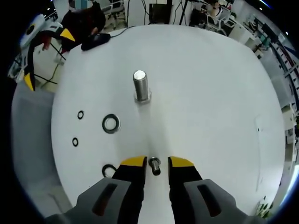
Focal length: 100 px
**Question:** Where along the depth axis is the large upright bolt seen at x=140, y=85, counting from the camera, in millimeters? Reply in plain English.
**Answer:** From the lens, the large upright bolt seen at x=140, y=85 is about 126 mm away.

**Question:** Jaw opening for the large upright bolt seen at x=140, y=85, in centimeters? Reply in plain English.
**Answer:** The large upright bolt seen at x=140, y=85 measures 1.9 cm across.

